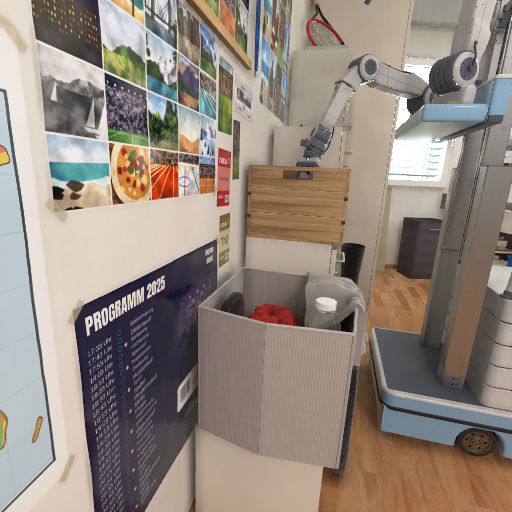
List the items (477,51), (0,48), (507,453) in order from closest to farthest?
(0,48) → (477,51) → (507,453)

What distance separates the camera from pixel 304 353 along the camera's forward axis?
0.679 metres

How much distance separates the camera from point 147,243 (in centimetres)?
56.9

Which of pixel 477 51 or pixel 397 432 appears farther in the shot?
pixel 397 432

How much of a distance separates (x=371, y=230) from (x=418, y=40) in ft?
7.075

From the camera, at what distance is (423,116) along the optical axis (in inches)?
38.25

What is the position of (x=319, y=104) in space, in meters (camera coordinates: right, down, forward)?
(0.328, -0.783, 1.666)

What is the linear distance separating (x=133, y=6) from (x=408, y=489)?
1440mm

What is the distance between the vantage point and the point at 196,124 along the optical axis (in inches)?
27.46

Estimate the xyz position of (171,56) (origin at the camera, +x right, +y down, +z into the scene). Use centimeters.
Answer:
(-15.1, -35.8, 57.8)

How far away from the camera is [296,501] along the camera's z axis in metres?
0.824

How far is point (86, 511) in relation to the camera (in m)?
0.486

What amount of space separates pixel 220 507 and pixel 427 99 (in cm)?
158.8

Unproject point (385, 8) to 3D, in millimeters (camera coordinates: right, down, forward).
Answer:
(793, -1516, 1974)

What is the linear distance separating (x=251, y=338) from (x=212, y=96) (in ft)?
1.878

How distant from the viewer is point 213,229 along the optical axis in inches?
34.23

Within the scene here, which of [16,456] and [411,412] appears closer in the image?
[16,456]

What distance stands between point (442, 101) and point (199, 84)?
2.621 feet

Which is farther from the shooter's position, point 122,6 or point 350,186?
point 350,186

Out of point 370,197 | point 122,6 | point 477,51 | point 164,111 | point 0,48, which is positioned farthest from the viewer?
point 370,197

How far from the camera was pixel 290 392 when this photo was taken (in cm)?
70.7

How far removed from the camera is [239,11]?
885 mm

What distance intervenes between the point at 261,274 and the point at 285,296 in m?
0.106
